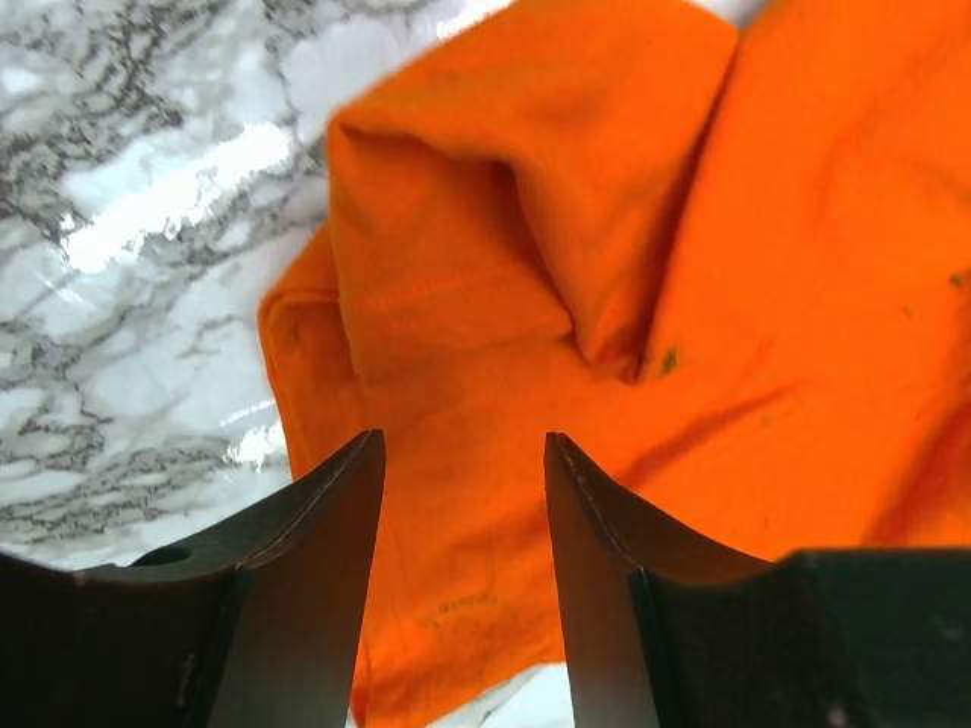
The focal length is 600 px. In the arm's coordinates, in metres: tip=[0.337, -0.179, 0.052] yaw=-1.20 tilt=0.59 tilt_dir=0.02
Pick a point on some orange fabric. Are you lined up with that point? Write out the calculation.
Orange fabric: at (634, 228)
Spot straight below the gripper: (445, 401)
Offset right in the picture ≈ 0.049 m
Offset up in the picture ≈ 0.051 m
Picture right, in the arm's axes = (cos(yaw), sin(yaw)) = (cos(-1.20), sin(-1.20)) = (0.362, -0.932)
Picture up, in the arm's axes = (-sin(yaw), cos(yaw)) = (0.932, 0.362)
Move = offset right × picture right + offset up × picture up = 0.049 × (0.362, -0.932) + 0.051 × (0.932, 0.362) = (0.065, -0.027) m
Goal = tip + move = (0.337, -0.179) + (0.065, -0.027) = (0.402, -0.206) m
Distance to move = √(0.065² + (-0.027)²) = 0.070 m
Lined up (within 0.02 m)? 0.070 ≥ 0.02, so no
